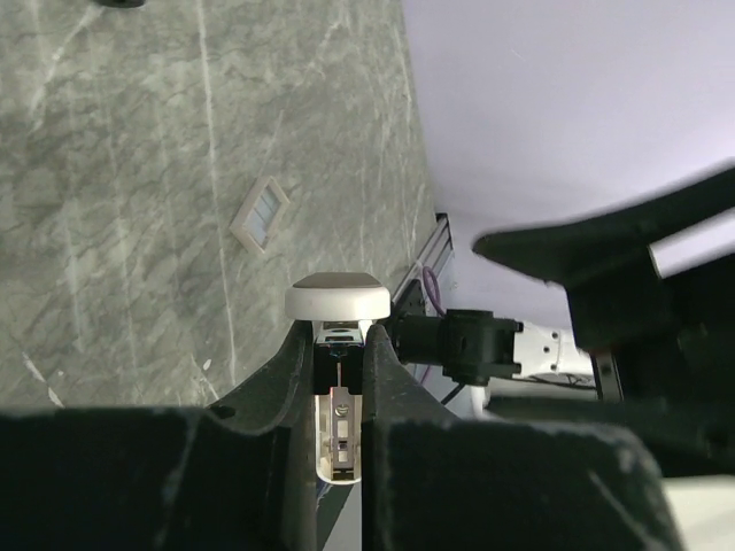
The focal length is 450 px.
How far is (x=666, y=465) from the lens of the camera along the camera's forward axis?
0.184 meters

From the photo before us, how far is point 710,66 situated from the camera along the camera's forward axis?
549 mm

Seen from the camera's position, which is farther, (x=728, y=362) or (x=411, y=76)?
(x=411, y=76)

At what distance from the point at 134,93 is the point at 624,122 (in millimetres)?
618

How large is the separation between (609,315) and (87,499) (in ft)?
0.804

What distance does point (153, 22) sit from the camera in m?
0.263

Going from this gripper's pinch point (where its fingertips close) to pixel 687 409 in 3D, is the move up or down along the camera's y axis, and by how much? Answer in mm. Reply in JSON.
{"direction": "down", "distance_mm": 31}

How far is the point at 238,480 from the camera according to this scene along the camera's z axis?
3.9 centimetres

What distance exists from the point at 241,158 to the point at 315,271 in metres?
0.132

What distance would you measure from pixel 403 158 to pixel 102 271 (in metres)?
0.457

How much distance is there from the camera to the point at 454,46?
64.4 centimetres

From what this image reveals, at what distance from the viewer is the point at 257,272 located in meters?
0.351

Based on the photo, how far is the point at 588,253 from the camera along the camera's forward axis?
0.222m

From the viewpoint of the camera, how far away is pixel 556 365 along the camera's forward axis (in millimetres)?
498

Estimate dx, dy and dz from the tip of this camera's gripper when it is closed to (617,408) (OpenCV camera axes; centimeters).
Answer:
(10.2, 3.2, 2.2)

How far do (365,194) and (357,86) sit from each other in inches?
4.64

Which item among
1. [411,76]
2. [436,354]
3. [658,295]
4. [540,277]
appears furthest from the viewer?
[411,76]

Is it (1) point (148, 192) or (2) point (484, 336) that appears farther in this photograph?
(2) point (484, 336)

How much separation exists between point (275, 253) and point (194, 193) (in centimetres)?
9.2

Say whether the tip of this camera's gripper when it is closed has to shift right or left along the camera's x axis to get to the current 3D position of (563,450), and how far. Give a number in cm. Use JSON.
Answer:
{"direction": "right", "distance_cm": 2.0}

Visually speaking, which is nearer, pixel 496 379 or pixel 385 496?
pixel 385 496

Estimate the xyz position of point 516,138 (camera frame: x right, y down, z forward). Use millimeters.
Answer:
(228, -213, 679)

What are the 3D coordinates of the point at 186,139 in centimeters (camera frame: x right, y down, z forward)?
(-11.5, -8.9, 28.7)

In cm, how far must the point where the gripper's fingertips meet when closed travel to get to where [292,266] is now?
25.1

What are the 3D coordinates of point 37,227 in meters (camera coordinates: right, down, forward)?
(-0.155, -0.024, 0.210)

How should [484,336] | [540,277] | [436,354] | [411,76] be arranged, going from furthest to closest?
[411,76], [436,354], [484,336], [540,277]

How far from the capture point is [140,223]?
25.9 cm
